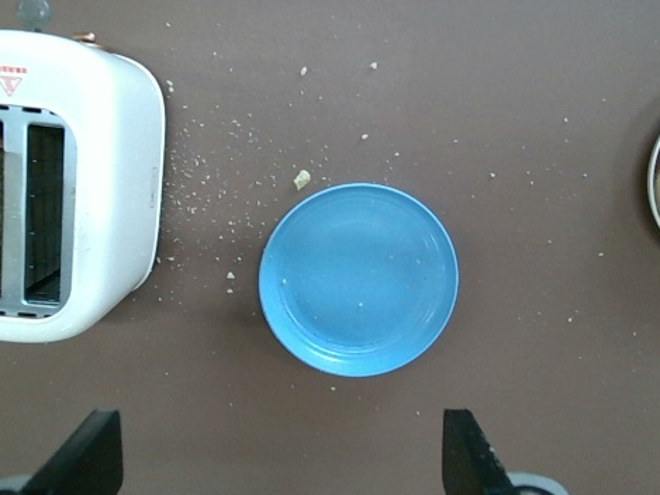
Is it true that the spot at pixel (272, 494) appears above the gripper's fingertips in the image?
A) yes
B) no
B)
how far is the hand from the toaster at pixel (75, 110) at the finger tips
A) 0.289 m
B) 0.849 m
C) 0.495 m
A)
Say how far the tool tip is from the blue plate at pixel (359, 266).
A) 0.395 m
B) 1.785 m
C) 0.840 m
A)
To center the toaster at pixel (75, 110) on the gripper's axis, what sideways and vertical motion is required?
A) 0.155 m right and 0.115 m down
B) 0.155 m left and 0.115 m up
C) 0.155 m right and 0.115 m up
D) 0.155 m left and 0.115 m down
B)
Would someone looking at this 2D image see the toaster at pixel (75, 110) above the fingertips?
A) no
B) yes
B)
